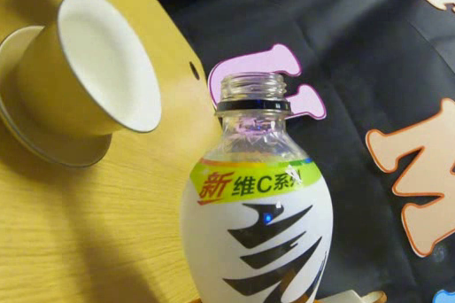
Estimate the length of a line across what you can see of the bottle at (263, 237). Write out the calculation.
Physical size: about 5.3 cm
Edge pixels: (182, 237), (331, 237)
Apparent size = 331 - 182 = 149 px
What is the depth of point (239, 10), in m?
0.702
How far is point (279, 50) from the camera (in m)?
0.708
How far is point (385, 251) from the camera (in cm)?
62.5
